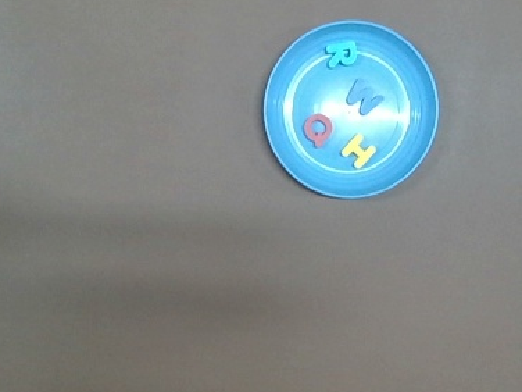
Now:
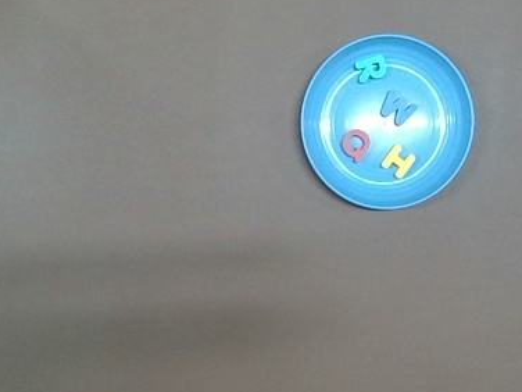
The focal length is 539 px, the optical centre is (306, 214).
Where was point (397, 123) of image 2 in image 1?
[362, 112]
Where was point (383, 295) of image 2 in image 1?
[329, 283]
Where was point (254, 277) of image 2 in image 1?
[201, 251]
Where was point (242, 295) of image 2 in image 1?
[187, 267]
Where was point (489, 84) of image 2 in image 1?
[458, 84]
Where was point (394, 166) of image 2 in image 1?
[354, 155]
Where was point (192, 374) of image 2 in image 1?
[128, 341]
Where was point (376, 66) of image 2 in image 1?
[347, 52]
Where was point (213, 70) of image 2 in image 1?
[181, 35]
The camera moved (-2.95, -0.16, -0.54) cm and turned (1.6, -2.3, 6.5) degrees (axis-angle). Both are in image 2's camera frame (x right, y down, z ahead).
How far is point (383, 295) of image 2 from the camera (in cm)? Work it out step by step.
Match in image 1: (329, 283)
Lens distortion: small
Corrected for the turn = (329, 283) rotated by (-1.6, 2.3, -6.5) degrees = (359, 294)
Shift in x = 359 - 383 = -24 px
Pixels from centre = 359 - 306 = 53 px
Depth = (focal length × move right - pixels from centre × move ahead) / shift = (539 × (-2.95) - 53 × (-0.54)) / (-24) = (-1590.05 - (-28.62)) / (-24) = -1561.43 / (-24) = 65.1 cm
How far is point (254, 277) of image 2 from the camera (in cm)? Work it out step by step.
Match in image 1: (201, 251)
Lens distortion: small
Corrected for the turn = (201, 251) rotated by (-1.6, 2.3, -6.5) degrees = (229, 276)
Shift in x = 229 - 254 = -25 px
Pixels from centre = 229 - 306 = -77 px
Depth = (focal length × move right - pixels from centre × move ahead) / shift = (539 × (-2.95) - (-77) × (-0.54)) / (-25) = (-1590.05 - 41.58) / (-25) = -1631.63 / (-25) = 65.3 cm
